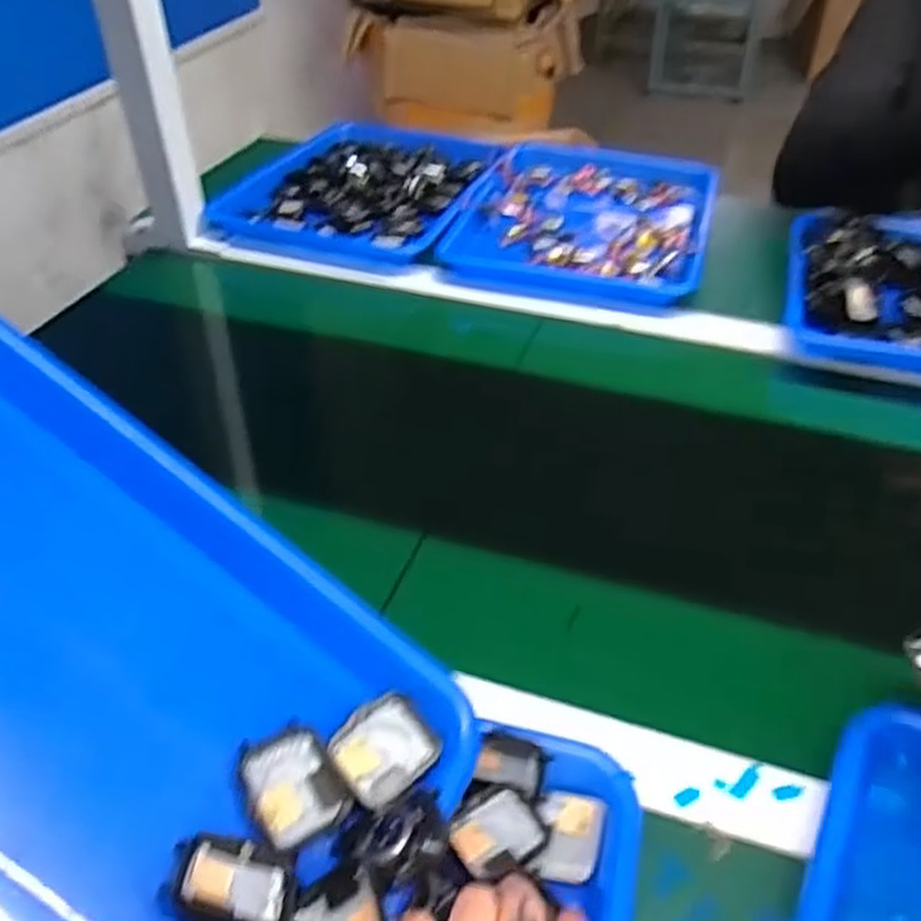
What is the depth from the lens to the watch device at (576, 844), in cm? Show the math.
Edge pixels: (572, 793), (572, 884)
Actual size across the line of sight ≈ 4.2 cm
Apparent size = 884 - 793 = 91 px
Focal length ≈ 830 px
Distance = focal length * actual size / apparent size = 830 * 4.2 / 91 = 38.3 cm
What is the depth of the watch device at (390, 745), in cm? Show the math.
Edge pixels: (343, 780), (423, 718)
Actual size across the line of sight ≈ 4.4 cm
Apparent size = sqrt((423 - 343)^2 + (780 - 718)^2) = 101 px
Distance = focal length * actual size / apparent size = 830 * 4.4 / 101 = 36.2 cm
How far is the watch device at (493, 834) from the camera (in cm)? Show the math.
Edge pixels: (461, 863), (532, 807)
Actual size across the line of sight ≈ 4.2 cm
Apparent size = sqrt((532 - 461)^2 + (863 - 807)^2) = 90 px
Distance = focal length * actual size / apparent size = 830 * 4.2 / 90 = 38.7 cm
